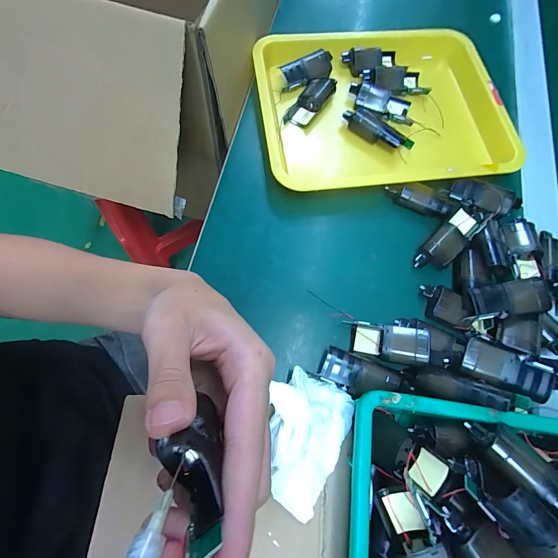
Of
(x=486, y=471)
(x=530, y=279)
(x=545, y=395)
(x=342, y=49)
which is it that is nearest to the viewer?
(x=486, y=471)

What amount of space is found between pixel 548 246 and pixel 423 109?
0.25m

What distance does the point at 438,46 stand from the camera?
48.4cm

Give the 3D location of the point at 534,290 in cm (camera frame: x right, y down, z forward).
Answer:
(26.5, 1.2, 32.9)

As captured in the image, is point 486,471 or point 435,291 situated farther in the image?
point 435,291

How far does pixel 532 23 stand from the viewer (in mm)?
534

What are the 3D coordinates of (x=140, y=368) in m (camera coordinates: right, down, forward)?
(-0.195, 0.125, 0.443)

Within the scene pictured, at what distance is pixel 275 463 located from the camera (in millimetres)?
274

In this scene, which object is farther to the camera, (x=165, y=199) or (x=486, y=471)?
(x=165, y=199)

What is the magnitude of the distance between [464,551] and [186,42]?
458 mm

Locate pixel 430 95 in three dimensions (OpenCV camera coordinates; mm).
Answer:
(224, -272, 468)

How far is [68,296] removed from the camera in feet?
0.80

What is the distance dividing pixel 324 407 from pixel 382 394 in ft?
0.19

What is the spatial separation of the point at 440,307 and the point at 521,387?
0.10m

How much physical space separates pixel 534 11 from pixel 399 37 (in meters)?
0.28

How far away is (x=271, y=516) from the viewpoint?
0.914ft

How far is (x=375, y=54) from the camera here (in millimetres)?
476

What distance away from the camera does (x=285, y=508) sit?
27.7cm

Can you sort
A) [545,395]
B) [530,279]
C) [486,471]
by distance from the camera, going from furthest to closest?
[530,279] → [545,395] → [486,471]

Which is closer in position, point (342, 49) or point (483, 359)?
point (483, 359)

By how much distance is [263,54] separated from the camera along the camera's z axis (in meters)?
0.46

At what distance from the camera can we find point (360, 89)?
17.12 inches

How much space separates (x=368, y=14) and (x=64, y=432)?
81.1 centimetres
